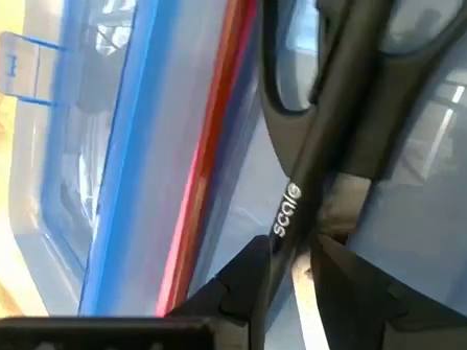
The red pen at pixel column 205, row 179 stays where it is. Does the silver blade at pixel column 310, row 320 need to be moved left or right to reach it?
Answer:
left
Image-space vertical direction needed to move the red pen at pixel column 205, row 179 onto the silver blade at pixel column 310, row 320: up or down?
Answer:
down
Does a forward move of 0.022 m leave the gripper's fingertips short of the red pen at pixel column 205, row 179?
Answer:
Yes.
